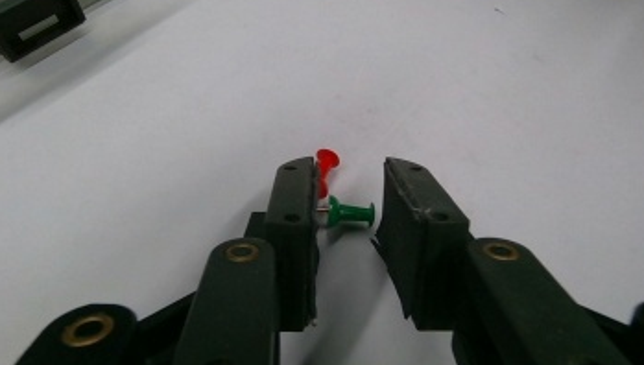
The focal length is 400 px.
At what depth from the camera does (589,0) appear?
18.5 centimetres

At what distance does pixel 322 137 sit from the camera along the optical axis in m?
0.13

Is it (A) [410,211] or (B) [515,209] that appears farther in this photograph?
(B) [515,209]

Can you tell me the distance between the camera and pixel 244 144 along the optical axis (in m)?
0.12

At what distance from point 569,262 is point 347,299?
2.71 inches

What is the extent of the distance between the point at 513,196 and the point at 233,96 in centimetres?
9.6

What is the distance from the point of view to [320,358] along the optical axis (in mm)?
96

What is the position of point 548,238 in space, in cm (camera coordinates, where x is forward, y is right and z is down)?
(12.1, 6.9, 1.7)

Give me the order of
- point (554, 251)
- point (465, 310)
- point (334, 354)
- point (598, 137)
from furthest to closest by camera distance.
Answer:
1. point (598, 137)
2. point (554, 251)
3. point (334, 354)
4. point (465, 310)

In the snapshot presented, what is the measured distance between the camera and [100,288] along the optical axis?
0.10 meters

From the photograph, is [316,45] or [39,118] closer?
[39,118]

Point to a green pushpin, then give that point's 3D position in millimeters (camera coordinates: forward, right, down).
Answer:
(353,214), at (110, 9, 9)

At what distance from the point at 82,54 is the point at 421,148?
0.12 m

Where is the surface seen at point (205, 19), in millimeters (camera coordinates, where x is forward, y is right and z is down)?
(149, -43, -60)

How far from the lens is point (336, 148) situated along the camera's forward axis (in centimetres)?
12.7

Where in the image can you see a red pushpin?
(327, 166)

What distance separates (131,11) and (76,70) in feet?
0.10

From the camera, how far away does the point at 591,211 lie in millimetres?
128

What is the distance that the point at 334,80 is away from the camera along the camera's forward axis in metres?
0.14
